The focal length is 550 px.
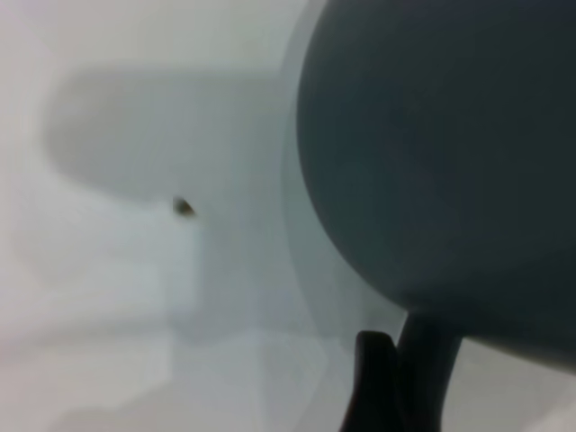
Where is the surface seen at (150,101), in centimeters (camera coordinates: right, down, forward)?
(-3.4, -3.1, 14.1)

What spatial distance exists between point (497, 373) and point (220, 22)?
0.146m

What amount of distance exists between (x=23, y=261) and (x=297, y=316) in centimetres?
7.5

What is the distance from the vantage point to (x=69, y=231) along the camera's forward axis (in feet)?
0.451

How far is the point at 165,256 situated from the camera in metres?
0.146

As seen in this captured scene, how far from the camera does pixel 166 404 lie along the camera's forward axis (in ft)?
0.496

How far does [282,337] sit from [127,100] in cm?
7.9

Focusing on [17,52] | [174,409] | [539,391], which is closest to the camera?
[17,52]

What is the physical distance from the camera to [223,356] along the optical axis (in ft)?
0.510

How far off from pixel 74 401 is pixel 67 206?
0.167 ft

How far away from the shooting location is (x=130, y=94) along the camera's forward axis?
0.139m

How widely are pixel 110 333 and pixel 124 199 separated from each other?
0.035 m

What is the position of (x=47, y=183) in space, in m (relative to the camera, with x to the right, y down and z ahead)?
(-0.057, -0.009, 0.134)

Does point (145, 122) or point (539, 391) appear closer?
point (145, 122)

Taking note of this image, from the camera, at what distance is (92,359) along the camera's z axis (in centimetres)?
14.3

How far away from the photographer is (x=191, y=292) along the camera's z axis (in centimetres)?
15.0

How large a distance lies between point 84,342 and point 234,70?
0.267 feet

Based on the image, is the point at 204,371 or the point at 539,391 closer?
the point at 204,371

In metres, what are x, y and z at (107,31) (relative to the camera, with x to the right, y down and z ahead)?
(-0.044, -0.047, 0.137)

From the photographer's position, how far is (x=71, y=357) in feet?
0.463

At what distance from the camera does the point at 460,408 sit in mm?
187

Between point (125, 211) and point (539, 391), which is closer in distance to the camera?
point (125, 211)

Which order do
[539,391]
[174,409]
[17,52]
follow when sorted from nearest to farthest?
[17,52] → [174,409] → [539,391]
